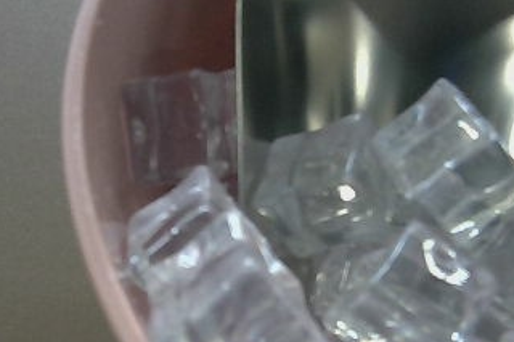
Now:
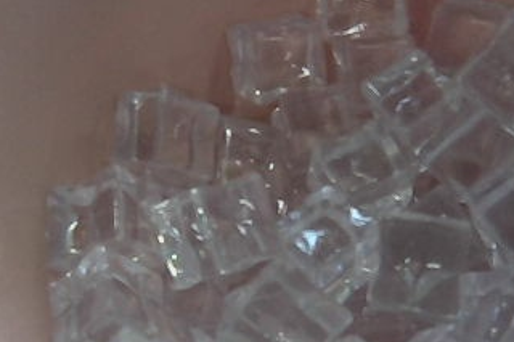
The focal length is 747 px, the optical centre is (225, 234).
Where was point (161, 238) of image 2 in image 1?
moved
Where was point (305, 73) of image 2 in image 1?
moved
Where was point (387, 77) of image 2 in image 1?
moved
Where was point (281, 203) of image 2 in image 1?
moved
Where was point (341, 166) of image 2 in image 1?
moved
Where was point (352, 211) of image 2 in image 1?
moved
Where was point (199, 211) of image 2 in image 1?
moved
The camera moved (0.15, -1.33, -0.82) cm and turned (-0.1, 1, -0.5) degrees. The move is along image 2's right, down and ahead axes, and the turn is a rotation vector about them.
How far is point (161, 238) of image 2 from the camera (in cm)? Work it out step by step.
Same point in image 1: it moved, so can't triangulate
Depth by eye ~ 18.4 cm
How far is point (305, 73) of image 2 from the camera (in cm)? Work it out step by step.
Same point in image 1: it moved, so can't triangulate
Depth by eye ~ 21.6 cm
